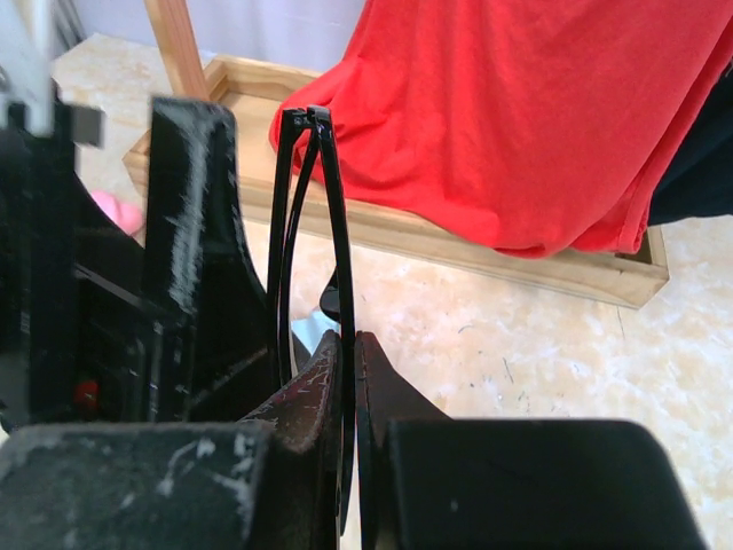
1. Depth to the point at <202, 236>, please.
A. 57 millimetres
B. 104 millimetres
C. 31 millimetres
B.
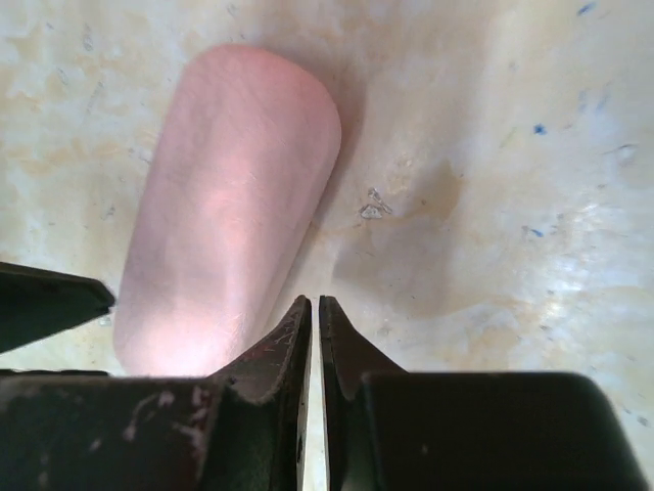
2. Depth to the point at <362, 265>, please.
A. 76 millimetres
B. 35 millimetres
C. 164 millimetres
C.
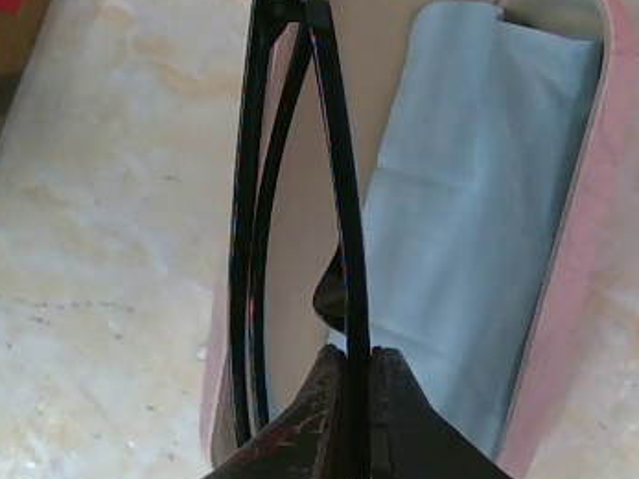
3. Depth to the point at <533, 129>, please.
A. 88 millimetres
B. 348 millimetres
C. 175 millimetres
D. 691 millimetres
C.
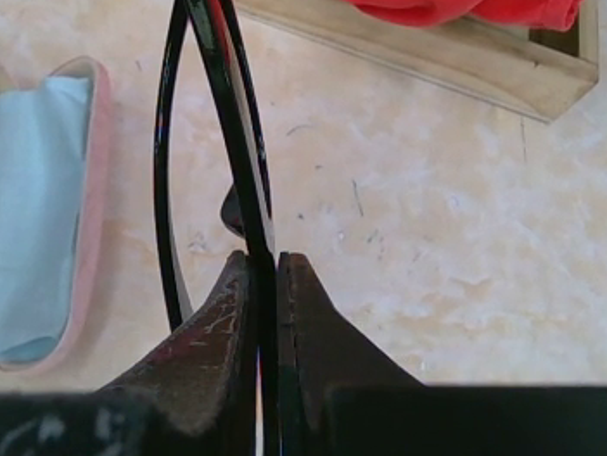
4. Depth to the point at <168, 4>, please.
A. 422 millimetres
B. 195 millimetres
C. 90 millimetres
A.
